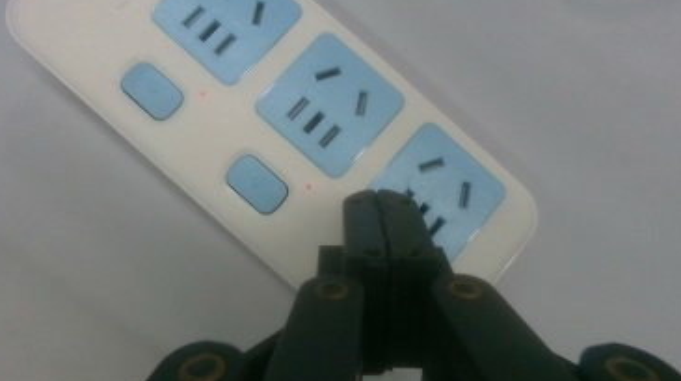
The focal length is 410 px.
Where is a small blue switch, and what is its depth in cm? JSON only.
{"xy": [147, 86], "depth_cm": 11.8}
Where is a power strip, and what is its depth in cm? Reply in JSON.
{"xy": [231, 80], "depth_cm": 12.0}
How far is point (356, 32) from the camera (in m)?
0.15
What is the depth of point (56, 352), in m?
0.14
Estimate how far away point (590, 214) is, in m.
0.16
